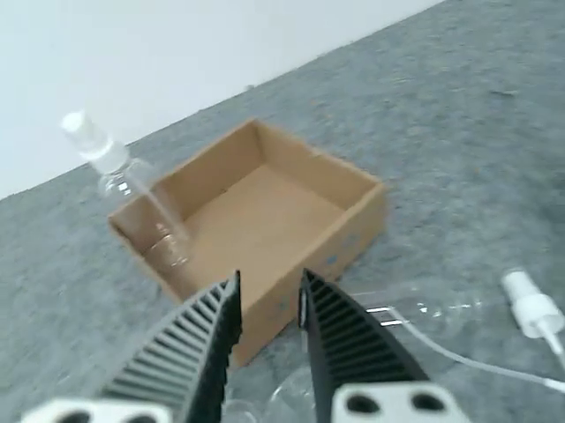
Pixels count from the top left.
Need depth of the point at (64, 392) from the camera. Tell me briefly.
Around 12.9 in.
Which is farther from the spot the photo was taken from, the point at (382, 306) or the point at (26, 228)? Answer in a sentence.
The point at (26, 228) lies farther out.
Give me the range from the camera to the point at (85, 240). Tell me briefly.
17.3 in, roughly.
Give the depth of the point at (475, 283) relative to the camera. Answer in a sentence.
Its depth is about 11.5 in.
